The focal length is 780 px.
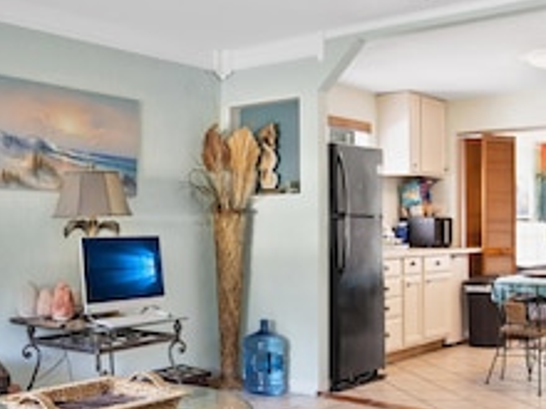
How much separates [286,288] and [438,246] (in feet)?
9.64

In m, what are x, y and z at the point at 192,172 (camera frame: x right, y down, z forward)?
(-0.60, -0.23, 5.70)

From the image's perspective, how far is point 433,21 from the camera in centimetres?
510

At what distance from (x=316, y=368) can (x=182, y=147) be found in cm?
180

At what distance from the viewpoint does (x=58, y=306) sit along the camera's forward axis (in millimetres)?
4190

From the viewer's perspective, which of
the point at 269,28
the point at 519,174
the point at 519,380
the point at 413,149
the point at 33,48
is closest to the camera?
the point at 33,48

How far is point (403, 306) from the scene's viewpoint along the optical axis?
24.1ft

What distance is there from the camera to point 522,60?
21.5 ft

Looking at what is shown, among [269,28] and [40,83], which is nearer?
[40,83]

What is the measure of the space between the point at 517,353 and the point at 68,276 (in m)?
4.95

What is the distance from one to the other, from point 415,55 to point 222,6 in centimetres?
207

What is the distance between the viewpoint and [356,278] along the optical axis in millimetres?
6007

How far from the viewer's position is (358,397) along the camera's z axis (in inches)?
218

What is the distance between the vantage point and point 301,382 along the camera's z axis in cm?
562

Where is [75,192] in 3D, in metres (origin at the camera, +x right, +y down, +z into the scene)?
(-1.04, -0.07, 3.99)

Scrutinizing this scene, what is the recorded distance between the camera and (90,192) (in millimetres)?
3980

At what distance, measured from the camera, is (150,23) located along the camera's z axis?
16.3 feet

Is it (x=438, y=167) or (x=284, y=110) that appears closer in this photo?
(x=284, y=110)

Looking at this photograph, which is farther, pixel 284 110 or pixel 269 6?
pixel 284 110

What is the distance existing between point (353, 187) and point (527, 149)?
17.4ft

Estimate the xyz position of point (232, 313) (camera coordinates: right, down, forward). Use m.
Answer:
(-0.32, 0.79, 5.70)

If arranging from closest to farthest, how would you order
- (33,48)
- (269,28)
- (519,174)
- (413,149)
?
(33,48)
(269,28)
(413,149)
(519,174)

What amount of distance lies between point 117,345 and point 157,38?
2277mm
